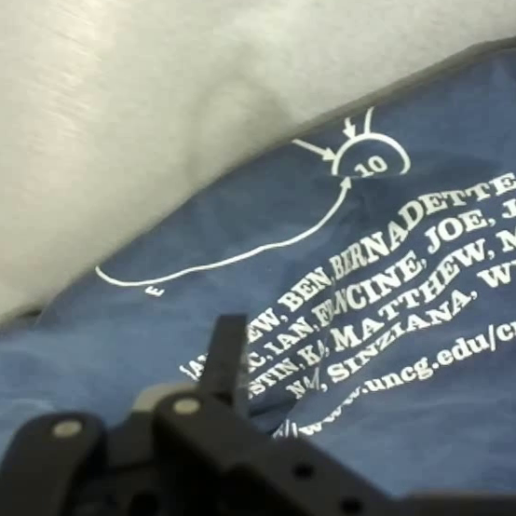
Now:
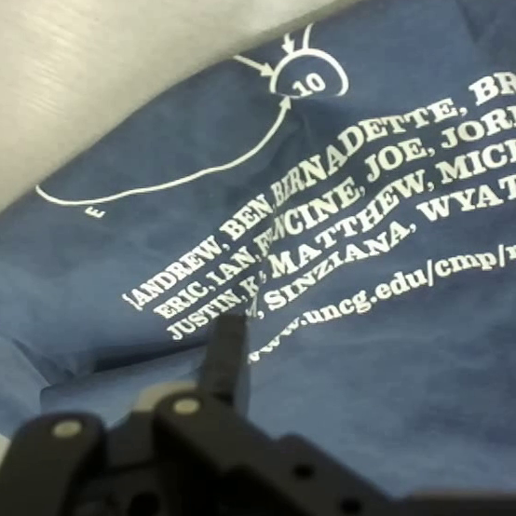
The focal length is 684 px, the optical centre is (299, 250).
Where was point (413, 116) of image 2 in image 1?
[474, 191]
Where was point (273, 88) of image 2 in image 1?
[335, 171]
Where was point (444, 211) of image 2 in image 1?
[506, 278]
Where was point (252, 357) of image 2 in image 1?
[313, 425]
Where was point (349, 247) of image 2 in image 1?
[411, 317]
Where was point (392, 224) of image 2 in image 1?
[454, 293]
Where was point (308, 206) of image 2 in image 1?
[371, 281]
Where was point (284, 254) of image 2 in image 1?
[347, 328]
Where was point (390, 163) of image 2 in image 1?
[450, 234]
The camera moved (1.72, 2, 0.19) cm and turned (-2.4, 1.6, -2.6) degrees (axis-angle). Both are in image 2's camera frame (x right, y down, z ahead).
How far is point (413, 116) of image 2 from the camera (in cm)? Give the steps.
Same point in image 1: (474, 191)
Lens distortion: small
Corrected for the turn = (474, 191) rotated by (2.4, -1.6, 2.6) degrees = (458, 170)
Shift in y = 170 − 116 = 54 px
Pixels from centre = 170 − 250 = -80 px
Depth = (focal length × move down − pixels from centre × move ahead) ÷ shift = (684 × 2 − (-80) × 0.19) ÷ 54 = (1368 − (-15.2)) ÷ 54 = 1383.2 ÷ 54 = 25.6 cm
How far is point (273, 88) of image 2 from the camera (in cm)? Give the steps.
Same point in image 1: (335, 171)
Lens distortion: small
Corrected for the turn = (335, 171) rotated by (2.4, -1.6, 2.6) degrees = (320, 143)
Shift in y = 143 − 88 = 55 px
Pixels from centre = 143 − 250 = -107 px
Depth = (focal length × move down − pixels from centre × move ahead) ÷ shift = (684 × 2 − (-107) × 0.19) ÷ 55 = (1368 − (-20.33)) ÷ 55 = 1388.33 ÷ 55 = 25.2 cm
